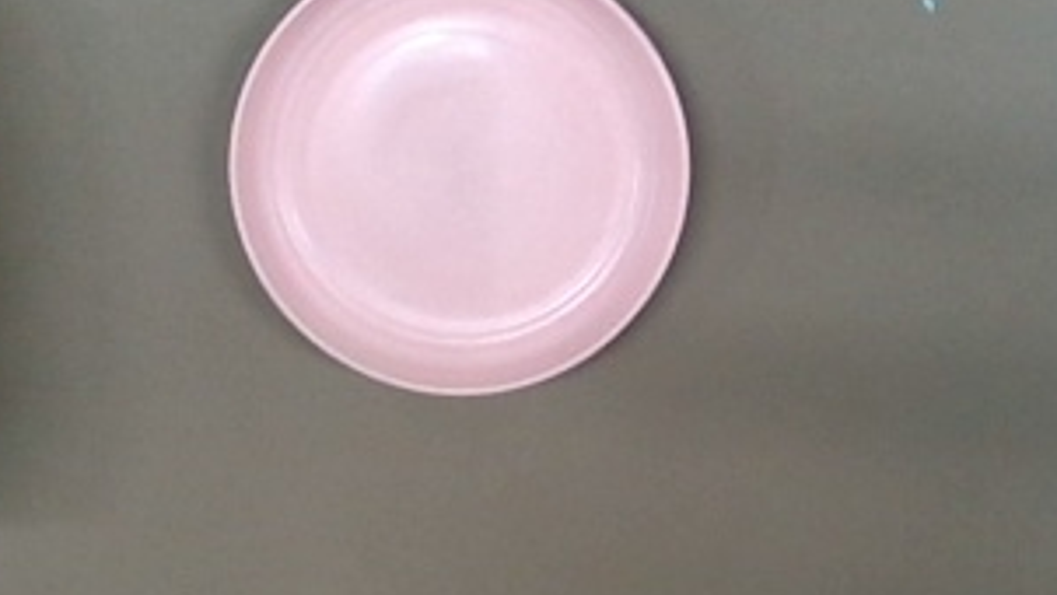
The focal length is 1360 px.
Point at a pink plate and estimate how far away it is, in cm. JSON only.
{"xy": [460, 166], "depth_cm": 60.7}
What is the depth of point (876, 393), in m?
0.62
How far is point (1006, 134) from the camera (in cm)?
59.2
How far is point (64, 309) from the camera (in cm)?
63.2
